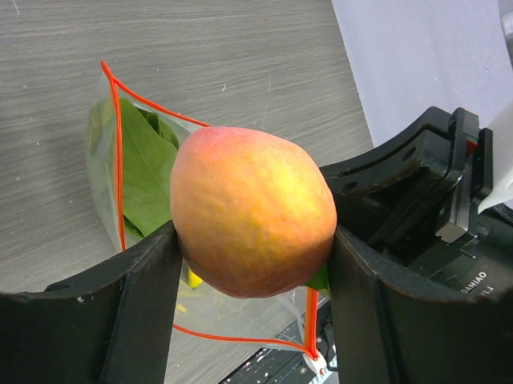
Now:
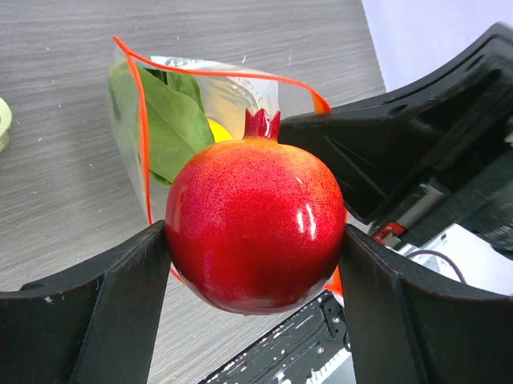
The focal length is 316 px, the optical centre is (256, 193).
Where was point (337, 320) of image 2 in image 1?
[319, 340]
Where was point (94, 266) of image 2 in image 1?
on the gripper
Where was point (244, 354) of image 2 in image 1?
[228, 380]
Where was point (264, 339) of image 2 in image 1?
[248, 363]
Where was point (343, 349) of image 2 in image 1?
[325, 368]
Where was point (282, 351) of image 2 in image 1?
[266, 374]
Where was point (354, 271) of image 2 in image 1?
on the gripper
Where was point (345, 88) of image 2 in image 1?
[324, 111]
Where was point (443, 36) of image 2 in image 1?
[416, 61]
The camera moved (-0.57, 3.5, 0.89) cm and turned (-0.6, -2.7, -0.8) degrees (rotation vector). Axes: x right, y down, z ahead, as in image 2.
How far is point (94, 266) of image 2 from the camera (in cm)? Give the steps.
Match in image 1: it moves with the camera, so can't triangulate
Estimated depth ≈ 9.1 cm
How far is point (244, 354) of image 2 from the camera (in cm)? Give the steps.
Match in image 1: (228, 380)
Lens distortion: small
Without the rotation = (228, 380) rotated by (0.6, 2.7, 0.8) degrees = (241, 375)
Shift in y = 375 - 354 = 21 px
Pixels from centre = 375 - 193 = 182 px
Depth = (focal length × move down - pixels from centre × move ahead) / shift = (316 × 3.5 - 182 × 0.89) / 21 = (1106 - 161.98) / 21 = 944.02 / 21 = 45.0 cm
